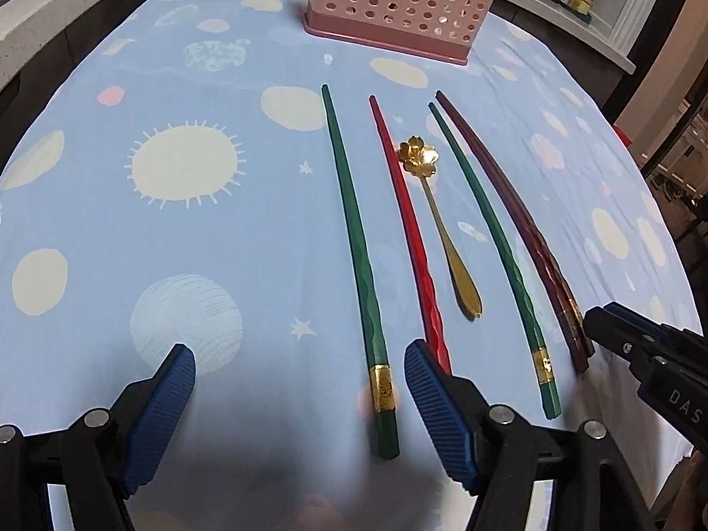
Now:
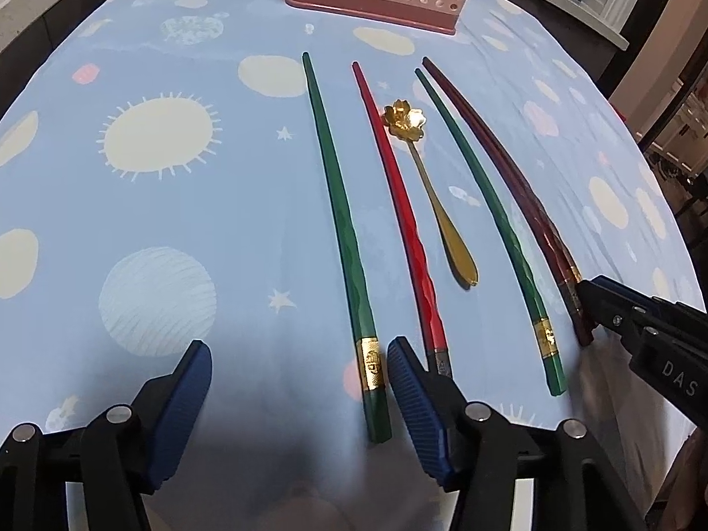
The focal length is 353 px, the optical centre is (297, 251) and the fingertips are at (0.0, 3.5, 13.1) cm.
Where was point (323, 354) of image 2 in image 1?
[340, 380]
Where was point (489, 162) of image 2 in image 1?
[496, 197]
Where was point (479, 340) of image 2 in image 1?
[481, 367]
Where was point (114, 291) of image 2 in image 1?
[144, 314]
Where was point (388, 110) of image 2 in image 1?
[403, 147]
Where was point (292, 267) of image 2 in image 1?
[312, 298]
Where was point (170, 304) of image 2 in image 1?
[198, 329]
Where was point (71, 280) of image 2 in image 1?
[102, 302]
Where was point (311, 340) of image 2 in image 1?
[329, 366]
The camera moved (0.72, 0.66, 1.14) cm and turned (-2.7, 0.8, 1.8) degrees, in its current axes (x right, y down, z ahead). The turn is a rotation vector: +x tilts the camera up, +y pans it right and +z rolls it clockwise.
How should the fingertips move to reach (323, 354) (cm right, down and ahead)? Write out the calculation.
Match in image 1: (340, 380)
Lens distortion: too large to triangulate
Estimated depth ≈ 12.7 cm
Right of the camera ≈ 1.0 cm
Down from the camera ≈ 3.9 cm
Offset = (right, down, depth) - fingertips = (1.0, 3.9, 12.7) - (0.0, 3.5, 13.1) = (1.0, 0.4, -0.4) cm
Between the fingers? yes
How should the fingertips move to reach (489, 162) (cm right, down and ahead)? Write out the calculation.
Match in image 1: (496, 197)
Lens distortion: too large to triangulate
Estimated depth ≈ 19.6 cm
Right of the camera ≈ 12.2 cm
Down from the camera ≈ -5.6 cm
Offset = (right, down, depth) - fingertips = (12.2, -5.6, 19.6) - (0.0, 3.5, 13.1) = (12.2, -9.1, 6.5) cm
Between the fingers? no
